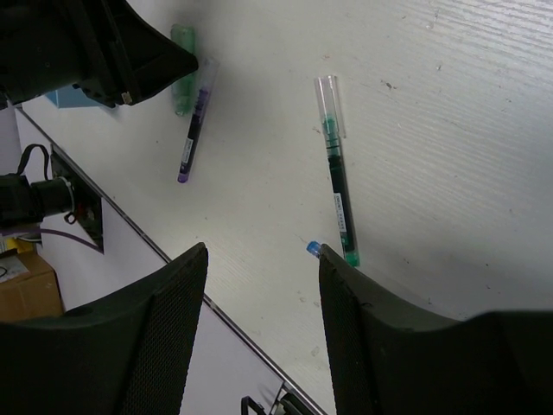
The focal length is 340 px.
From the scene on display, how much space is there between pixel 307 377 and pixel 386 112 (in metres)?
0.26

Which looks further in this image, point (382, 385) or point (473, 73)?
point (473, 73)

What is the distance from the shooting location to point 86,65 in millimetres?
245

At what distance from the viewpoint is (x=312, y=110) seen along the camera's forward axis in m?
0.26

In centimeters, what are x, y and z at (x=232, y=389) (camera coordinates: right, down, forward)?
(-5.8, 22.9, 43.7)

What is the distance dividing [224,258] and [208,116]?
0.15 m

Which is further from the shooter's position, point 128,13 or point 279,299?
point 279,299

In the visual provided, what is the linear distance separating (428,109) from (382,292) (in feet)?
0.50

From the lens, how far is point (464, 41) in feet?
0.60

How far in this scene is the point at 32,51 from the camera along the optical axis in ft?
0.71

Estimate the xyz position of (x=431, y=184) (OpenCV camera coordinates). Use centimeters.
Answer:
(9.8, -1.8, 21.3)

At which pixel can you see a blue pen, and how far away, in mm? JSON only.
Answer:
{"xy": [313, 247], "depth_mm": 282}

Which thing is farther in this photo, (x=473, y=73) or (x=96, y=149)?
(x=96, y=149)

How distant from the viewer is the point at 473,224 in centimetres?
20.2

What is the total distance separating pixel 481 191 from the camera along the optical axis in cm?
19.5

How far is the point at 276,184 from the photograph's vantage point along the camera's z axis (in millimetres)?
298

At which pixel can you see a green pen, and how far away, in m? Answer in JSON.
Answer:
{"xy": [339, 185], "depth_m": 0.249}

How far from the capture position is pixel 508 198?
0.19m

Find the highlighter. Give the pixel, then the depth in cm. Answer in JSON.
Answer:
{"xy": [182, 97], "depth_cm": 33.6}

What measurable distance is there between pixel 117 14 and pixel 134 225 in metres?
0.32
